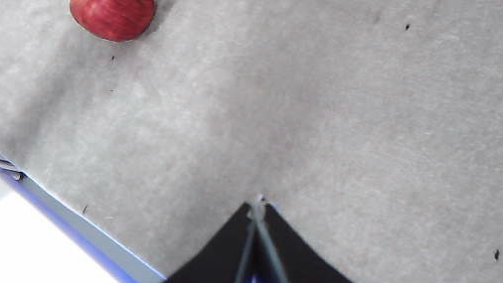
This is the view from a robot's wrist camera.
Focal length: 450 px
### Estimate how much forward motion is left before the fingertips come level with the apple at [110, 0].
Roughly 310 mm.

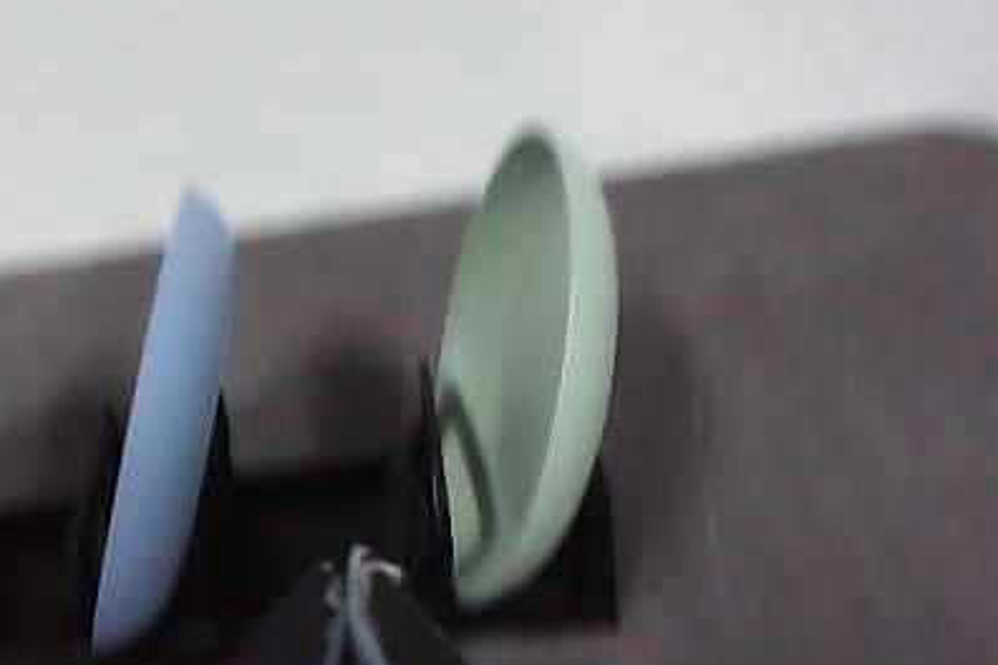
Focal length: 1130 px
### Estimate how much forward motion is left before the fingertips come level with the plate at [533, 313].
Roughly 348 mm.

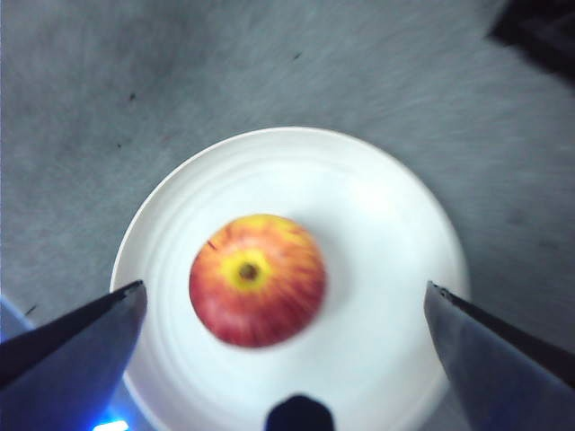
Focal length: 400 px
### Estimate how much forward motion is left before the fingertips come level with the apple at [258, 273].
Roughly 51 mm.

